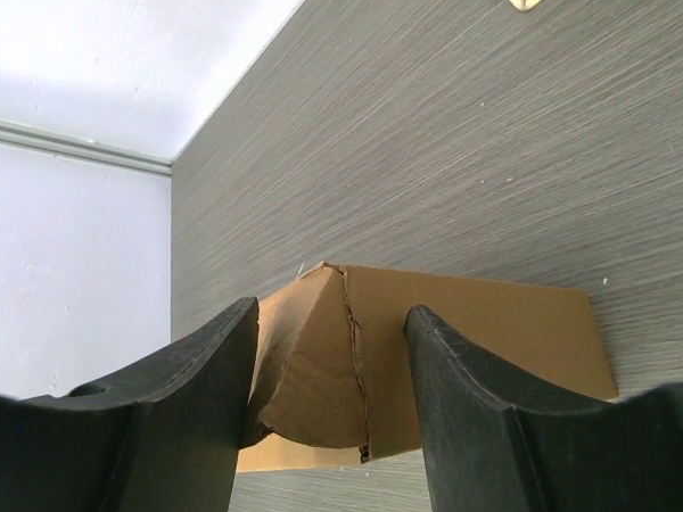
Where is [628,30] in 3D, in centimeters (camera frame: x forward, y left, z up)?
(25.1, -16.2, 12.8)

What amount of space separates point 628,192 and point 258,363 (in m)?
0.221

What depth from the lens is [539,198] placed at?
0.283m

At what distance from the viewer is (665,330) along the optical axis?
0.223m

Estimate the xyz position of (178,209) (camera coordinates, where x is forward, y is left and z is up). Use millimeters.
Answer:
(833, 306, 86)

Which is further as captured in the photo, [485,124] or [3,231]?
[3,231]

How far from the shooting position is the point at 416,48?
38.3 cm

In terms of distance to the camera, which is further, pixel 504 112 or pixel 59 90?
pixel 59 90

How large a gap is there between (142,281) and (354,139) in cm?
60.5

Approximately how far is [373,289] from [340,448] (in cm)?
5.2

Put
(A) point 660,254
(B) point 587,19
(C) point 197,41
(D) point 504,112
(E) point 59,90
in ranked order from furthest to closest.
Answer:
(E) point 59,90, (C) point 197,41, (D) point 504,112, (B) point 587,19, (A) point 660,254

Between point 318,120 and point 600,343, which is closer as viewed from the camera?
point 600,343

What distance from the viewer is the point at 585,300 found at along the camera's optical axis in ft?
0.814

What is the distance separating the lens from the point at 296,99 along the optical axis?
1.743 feet

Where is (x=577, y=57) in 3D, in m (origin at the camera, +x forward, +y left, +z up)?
(0.272, -0.145, 0.122)

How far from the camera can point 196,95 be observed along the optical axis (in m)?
0.755

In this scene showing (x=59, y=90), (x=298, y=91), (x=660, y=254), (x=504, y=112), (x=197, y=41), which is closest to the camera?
(x=660, y=254)

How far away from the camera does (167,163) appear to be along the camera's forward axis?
94.3 cm

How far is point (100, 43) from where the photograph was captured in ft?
2.066

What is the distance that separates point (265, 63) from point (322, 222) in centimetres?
28.3

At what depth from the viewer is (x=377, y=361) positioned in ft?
0.455

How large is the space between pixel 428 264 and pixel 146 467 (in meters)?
0.300

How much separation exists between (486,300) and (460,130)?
7.55 inches
